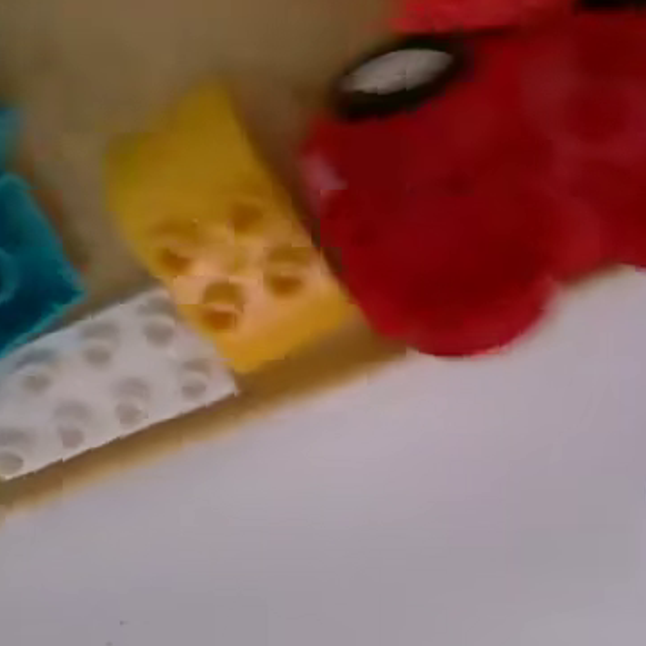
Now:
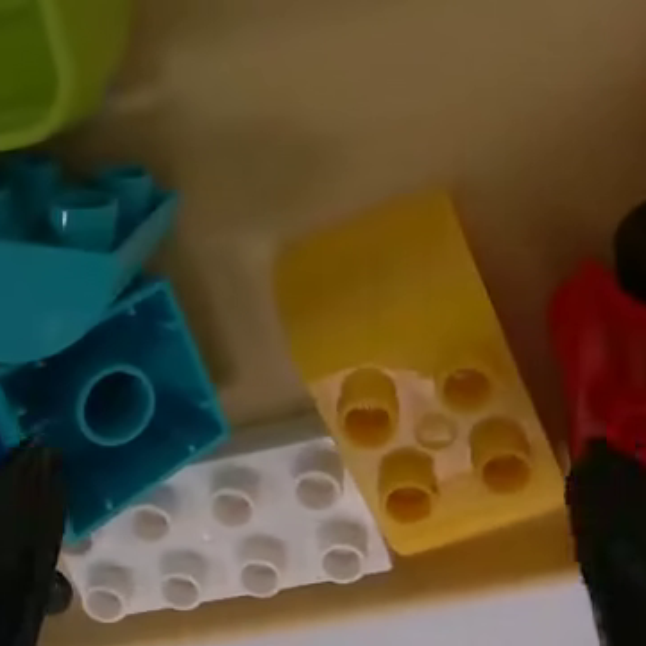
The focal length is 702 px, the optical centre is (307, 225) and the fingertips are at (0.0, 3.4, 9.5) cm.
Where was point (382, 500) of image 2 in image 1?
[208, 326]
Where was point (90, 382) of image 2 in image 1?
out of view
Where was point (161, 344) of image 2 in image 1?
[12, 230]
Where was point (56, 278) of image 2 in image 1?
out of view
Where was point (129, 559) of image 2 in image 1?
[25, 420]
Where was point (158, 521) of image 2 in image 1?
[41, 382]
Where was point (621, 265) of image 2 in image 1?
[337, 103]
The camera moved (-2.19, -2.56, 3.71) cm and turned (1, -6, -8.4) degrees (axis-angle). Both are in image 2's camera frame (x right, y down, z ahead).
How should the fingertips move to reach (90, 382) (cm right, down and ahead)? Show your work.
In image 1: out of view, so can't triangulate
Depth ≈ 11.4 cm
Right of the camera = (x - centre x) * depth / focal length = (90 - 307) * 11.4 / 702 = -3.5 cm
Down from the camera = (y - centre y) * depth / focal length = (382 - 225) * 11.4 / 702 = 2.5 cm
From the fingertips = (right, down, depth) - fingertips = (-3.5, 2.5, 11.4) - (0.0, 3.4, 9.5) = (-3.5, -0.9, 1.9) cm
Is that point where the fingertips would close? no
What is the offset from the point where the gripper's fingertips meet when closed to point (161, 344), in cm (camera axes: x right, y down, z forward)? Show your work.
In image 1: (12, 230)
Lens distortion: small
Without the rotation = (12, 230) rotated by (-1, 6, 8.4) degrees = (96, 206)
Parallax in y = 206 - 344 = -138 px
Pixels from centre = 206 - 225 = -19 px
Depth = (focal length * move down - pixels from centre * move ahead) / parallax = (702 * (-2.56) - (-19) * 3.71) / (-138) = (-1797.12 - (-70.49)) / (-138) = -1726.63 / (-138) = 12.5 cm
Right of the camera = (x - centre x) * depth / focal length = (161 - 307) * 12.5 / 702 = -2.6 cm
Down from the camera = (y - centre y) * depth / focal length = (344 - 225) * 12.5 / 702 = 2.1 cm
From the fingertips = (right, down, depth) - fingertips = (-2.6, 2.1, 12.5) - (0.0, 3.4, 9.5) = (-2.6, -1.3, 3.0) cm
Is that point where the fingertips would close? no
